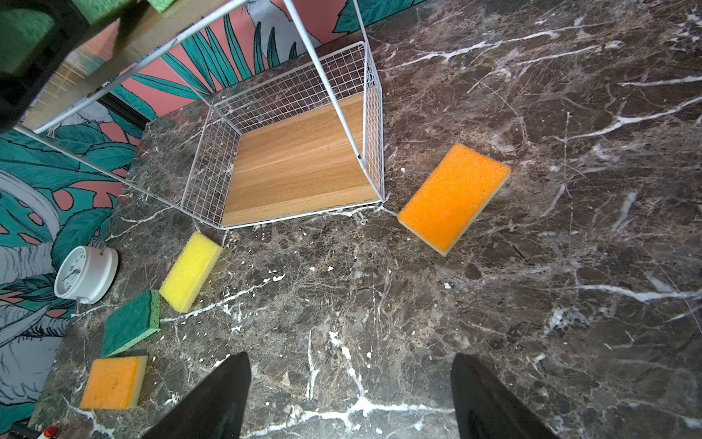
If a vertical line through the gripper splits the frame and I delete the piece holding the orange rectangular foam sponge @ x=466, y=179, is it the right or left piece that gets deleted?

right

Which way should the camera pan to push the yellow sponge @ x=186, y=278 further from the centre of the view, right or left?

right

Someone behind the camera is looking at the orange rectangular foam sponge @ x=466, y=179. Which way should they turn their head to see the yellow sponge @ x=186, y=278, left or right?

left

